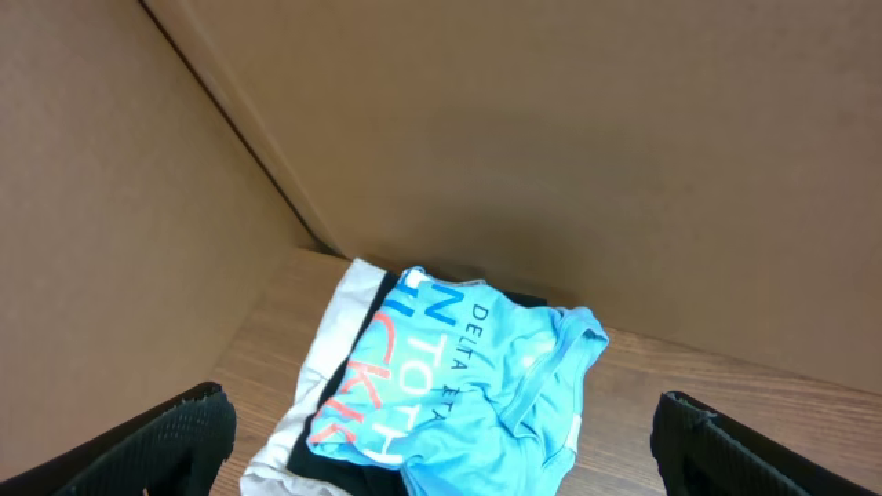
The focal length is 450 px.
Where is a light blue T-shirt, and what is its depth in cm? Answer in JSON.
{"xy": [451, 411], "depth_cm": 37.8}
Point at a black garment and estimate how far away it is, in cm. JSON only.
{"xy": [313, 469], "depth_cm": 39.6}
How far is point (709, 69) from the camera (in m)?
0.231
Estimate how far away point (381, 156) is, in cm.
39.5
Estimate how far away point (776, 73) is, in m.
0.222
